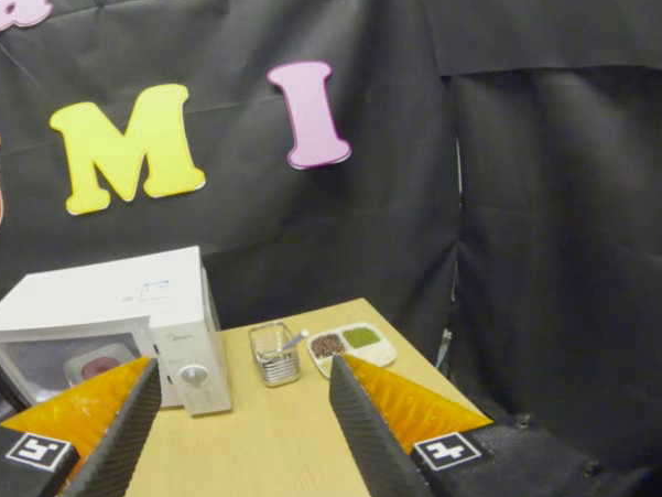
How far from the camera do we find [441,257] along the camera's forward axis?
1110 mm

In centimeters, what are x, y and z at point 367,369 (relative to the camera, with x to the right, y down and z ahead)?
(1.7, 5.5, 13.6)

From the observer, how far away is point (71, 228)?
2.289 ft

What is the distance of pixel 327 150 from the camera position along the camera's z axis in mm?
878

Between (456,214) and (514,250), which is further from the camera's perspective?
(456,214)

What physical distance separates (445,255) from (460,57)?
679mm

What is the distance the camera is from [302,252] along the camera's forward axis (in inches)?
37.48

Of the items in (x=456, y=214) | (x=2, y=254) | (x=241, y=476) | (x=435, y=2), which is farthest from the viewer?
(x=456, y=214)

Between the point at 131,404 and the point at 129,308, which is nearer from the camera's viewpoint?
the point at 131,404

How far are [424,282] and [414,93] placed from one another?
65.5 cm

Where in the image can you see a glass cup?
(278, 355)

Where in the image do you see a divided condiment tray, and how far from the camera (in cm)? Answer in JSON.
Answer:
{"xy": [351, 344], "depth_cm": 75.0}

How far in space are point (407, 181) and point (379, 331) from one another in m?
0.473

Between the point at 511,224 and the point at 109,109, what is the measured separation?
3.652 feet

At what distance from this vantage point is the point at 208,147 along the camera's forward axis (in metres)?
0.783

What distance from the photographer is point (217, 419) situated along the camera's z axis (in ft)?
1.783

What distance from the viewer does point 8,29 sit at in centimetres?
42.1

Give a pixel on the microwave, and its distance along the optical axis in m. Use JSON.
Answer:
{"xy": [126, 300], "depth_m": 0.511}

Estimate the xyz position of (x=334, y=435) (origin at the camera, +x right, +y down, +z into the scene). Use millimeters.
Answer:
(28, 351, 509)

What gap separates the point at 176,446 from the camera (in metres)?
0.469
